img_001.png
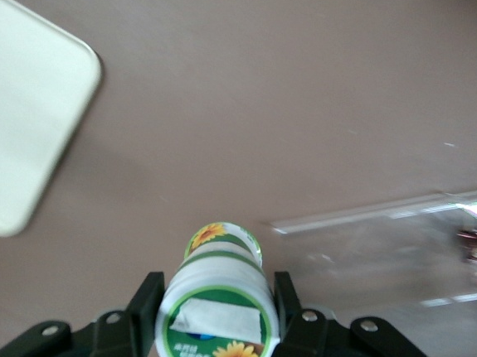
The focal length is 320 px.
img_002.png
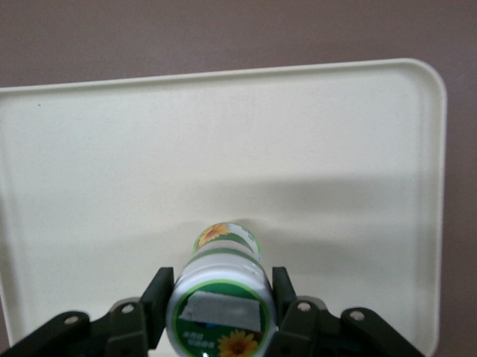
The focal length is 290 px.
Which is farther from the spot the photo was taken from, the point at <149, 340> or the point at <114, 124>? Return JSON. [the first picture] {"result": "point at <114, 124>"}
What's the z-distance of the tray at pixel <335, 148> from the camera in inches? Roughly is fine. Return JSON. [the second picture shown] {"result_in": 9}
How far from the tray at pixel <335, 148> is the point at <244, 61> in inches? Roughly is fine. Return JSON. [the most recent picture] {"result_in": 4}
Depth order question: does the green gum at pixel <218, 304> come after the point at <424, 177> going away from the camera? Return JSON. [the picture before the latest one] {"result": false}
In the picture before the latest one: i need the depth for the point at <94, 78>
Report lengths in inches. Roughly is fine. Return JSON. {"result_in": 15}
